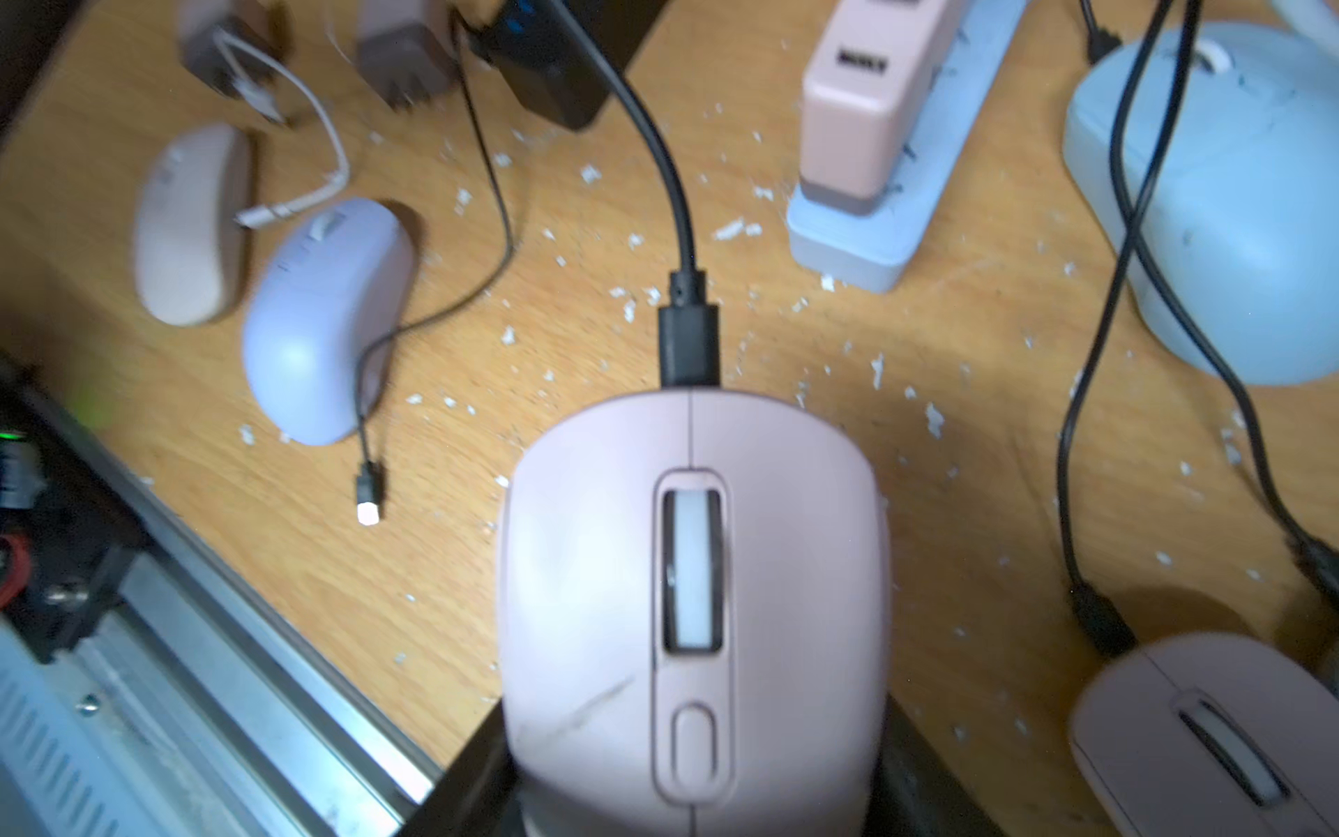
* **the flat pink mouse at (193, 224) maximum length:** 10.4 cm
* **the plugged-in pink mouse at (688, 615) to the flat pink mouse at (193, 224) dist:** 33.1 cm
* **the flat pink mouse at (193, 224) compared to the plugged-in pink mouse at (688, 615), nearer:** The plugged-in pink mouse
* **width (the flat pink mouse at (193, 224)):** 5.4 cm
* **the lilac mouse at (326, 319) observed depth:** 19.9 cm
